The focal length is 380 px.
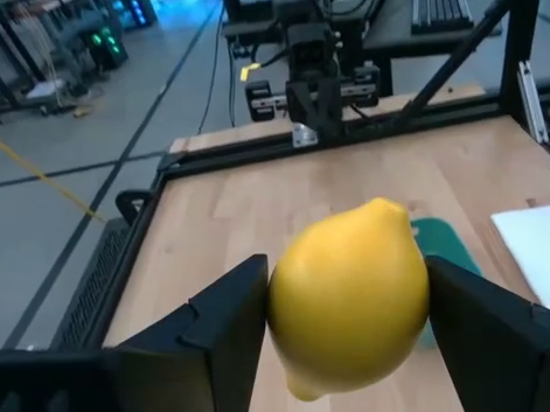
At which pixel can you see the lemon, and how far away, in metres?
[349,295], 0.082 metres

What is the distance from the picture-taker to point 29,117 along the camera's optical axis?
4.24 metres

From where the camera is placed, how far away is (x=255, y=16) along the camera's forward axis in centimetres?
115.7

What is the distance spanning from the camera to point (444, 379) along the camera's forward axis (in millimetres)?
378

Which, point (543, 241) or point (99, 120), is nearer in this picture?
point (543, 241)

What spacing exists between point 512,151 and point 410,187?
202 mm

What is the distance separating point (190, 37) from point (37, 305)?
422.0 centimetres

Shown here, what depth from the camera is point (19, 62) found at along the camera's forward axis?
4.43m

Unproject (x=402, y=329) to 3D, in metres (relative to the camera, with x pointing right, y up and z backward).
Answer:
(0.029, -0.028, -0.083)

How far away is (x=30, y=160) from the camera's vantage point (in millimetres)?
3357

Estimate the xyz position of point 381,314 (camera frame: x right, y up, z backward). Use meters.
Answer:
(0.024, -0.024, -0.081)

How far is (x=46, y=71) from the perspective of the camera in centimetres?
458.0

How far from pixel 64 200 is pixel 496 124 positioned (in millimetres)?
2716

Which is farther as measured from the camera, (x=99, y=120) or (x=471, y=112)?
(x=99, y=120)

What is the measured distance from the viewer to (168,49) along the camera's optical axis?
16.662ft

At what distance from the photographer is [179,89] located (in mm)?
3878

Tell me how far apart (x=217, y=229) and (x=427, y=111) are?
497mm

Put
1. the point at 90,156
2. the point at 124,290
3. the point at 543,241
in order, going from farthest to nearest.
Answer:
the point at 90,156 → the point at 124,290 → the point at 543,241
